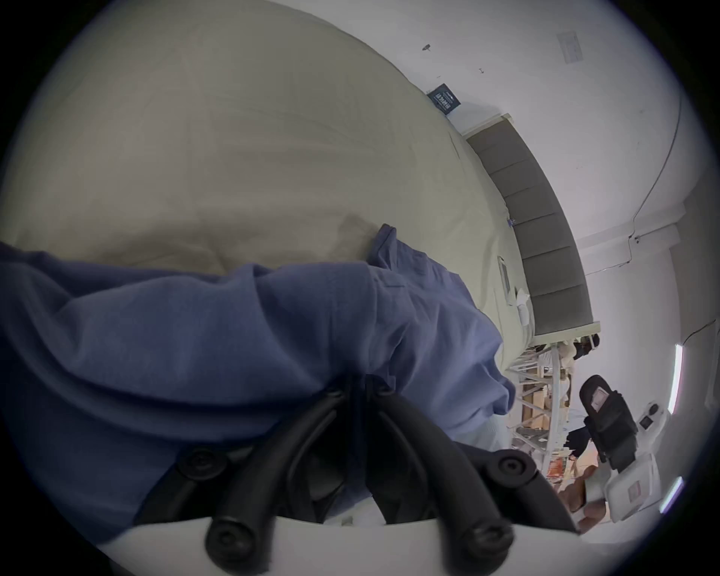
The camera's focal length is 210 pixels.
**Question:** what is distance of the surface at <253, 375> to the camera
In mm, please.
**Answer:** 70

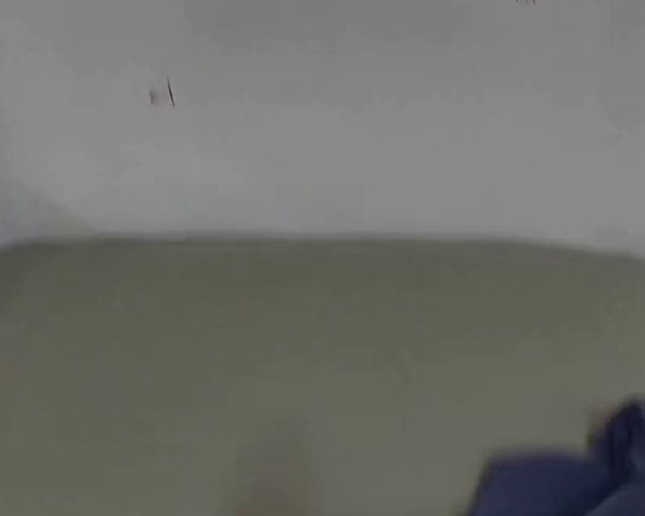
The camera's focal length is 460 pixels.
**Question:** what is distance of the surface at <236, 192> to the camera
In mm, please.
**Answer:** 885

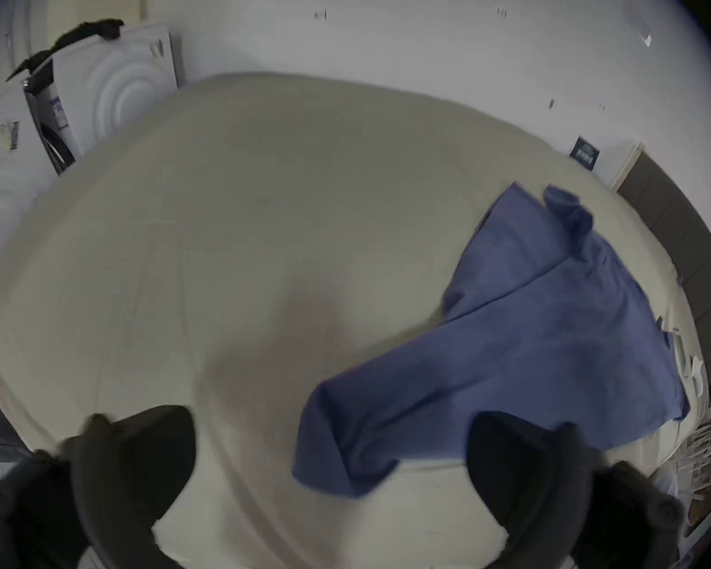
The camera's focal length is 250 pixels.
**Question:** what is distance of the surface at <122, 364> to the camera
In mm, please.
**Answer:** 136

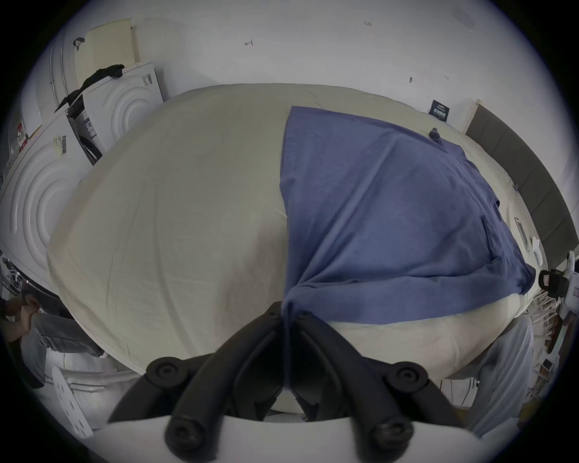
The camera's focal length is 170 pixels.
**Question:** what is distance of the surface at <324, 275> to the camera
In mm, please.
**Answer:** 151

